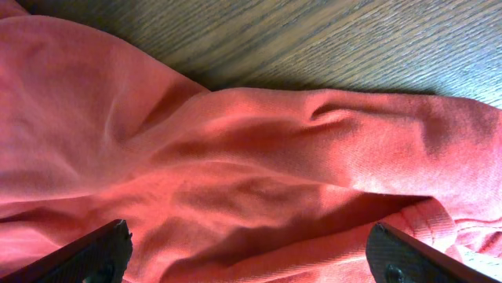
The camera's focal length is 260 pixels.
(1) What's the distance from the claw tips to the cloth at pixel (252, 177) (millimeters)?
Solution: approximately 58 mm
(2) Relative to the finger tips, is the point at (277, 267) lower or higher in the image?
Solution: lower
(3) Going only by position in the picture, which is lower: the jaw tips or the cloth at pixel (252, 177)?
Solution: the jaw tips
